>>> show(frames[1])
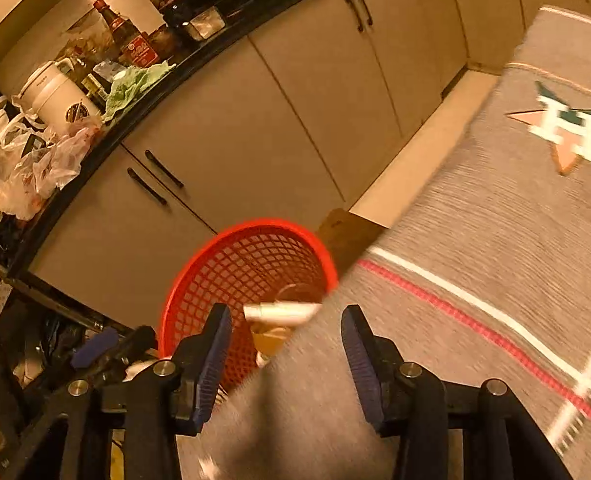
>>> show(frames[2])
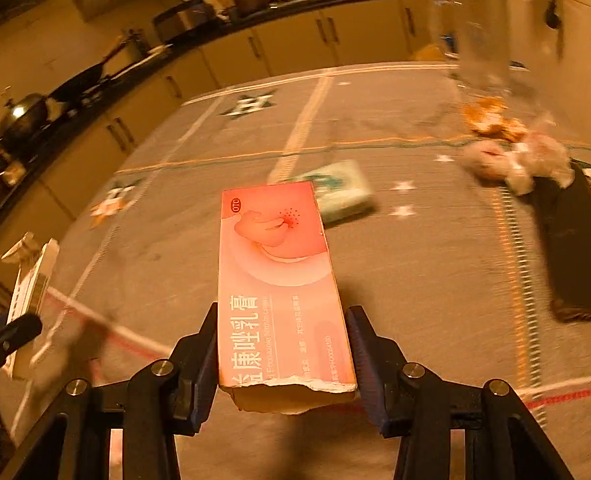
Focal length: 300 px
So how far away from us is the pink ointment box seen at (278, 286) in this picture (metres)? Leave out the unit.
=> 0.114
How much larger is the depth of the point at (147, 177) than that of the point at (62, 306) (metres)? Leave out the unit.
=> 0.130
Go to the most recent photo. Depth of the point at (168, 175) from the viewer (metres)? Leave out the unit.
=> 0.380
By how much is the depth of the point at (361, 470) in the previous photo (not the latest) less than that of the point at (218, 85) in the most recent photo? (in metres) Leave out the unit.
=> 1.410
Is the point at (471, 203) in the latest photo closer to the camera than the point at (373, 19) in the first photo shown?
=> yep
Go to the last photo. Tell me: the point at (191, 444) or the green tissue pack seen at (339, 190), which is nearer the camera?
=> point at (191, 444)
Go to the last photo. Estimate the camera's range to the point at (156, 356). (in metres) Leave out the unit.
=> 0.200
